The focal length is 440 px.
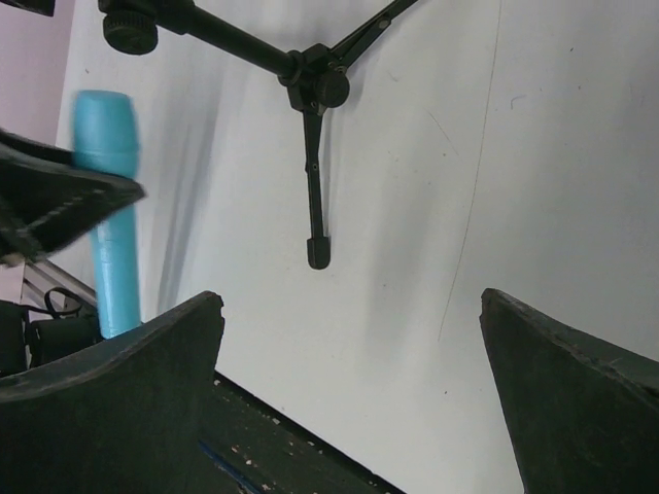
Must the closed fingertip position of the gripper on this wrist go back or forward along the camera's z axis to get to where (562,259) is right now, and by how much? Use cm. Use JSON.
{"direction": "forward", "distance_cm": 5.5}

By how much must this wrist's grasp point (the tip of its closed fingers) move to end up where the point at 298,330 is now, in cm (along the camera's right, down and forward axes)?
(-3.0, 4.2, 17.0)

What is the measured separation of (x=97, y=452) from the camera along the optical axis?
79mm

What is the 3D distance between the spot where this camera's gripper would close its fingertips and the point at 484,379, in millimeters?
118

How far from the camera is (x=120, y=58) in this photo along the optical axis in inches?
21.48

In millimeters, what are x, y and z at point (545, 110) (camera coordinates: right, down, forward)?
(107, -68, 213)

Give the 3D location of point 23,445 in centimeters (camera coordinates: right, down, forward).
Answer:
(-4.2, 2.7, 6.2)

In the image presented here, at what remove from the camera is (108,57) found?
0.570 m

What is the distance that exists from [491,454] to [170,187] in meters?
0.371

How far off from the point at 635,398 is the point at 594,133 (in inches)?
6.68

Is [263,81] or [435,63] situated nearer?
[435,63]

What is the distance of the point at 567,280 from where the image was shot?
0.662ft

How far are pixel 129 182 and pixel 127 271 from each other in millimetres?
74

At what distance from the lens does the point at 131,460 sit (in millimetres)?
90

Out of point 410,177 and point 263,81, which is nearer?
point 410,177

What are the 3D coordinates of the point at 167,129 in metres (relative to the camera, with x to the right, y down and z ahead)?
(-0.165, -0.120, 0.460)

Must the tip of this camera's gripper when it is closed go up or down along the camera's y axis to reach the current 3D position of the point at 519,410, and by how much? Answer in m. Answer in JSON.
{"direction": "down", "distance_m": 0.026}

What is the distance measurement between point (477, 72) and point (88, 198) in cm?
25.8

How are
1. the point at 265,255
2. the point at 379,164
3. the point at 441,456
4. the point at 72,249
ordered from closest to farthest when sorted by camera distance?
1. the point at 441,456
2. the point at 379,164
3. the point at 265,255
4. the point at 72,249

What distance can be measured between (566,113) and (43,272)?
71.7 cm

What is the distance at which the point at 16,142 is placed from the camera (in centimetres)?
31.0

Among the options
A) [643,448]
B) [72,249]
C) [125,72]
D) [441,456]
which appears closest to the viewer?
[643,448]

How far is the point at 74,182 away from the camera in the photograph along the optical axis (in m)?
0.294

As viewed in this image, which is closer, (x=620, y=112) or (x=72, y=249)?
(x=620, y=112)

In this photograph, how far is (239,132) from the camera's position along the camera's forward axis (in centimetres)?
37.8

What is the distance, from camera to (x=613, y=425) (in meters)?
0.073

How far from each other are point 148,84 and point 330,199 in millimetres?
309
